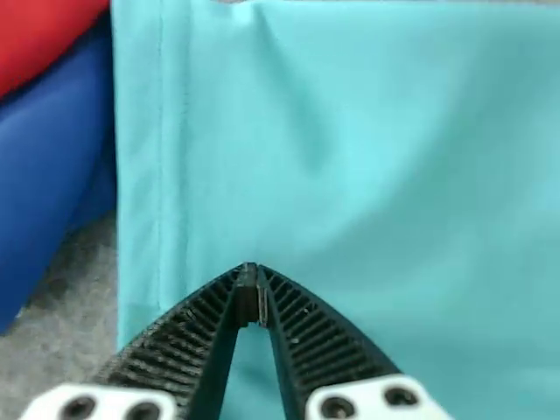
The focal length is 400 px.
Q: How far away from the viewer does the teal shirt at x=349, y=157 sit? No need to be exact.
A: 0.12 metres
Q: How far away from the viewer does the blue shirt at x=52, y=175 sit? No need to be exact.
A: 0.10 metres
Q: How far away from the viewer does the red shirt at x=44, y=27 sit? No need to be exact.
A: 0.09 metres
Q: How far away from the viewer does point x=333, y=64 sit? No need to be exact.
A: 0.12 metres
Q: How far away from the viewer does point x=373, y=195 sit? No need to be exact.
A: 0.12 metres
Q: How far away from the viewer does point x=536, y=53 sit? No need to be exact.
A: 0.11 metres
